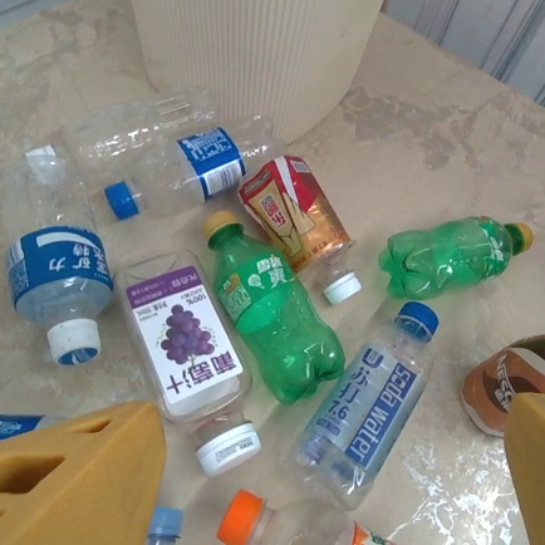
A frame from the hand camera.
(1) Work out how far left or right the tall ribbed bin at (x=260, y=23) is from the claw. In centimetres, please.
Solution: 5.4 cm left.
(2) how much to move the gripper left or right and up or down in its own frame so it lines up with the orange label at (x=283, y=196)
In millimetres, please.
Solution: 38 mm left, 70 mm down.
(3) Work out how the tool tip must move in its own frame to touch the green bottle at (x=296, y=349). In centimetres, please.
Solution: 2.3 cm left, 14.5 cm down, 20.2 cm forward.
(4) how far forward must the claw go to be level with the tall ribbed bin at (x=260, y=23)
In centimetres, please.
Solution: About 33.8 cm.
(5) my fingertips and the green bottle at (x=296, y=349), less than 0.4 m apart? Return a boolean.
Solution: True
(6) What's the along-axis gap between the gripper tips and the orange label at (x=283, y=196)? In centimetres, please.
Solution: About 30.3 cm.
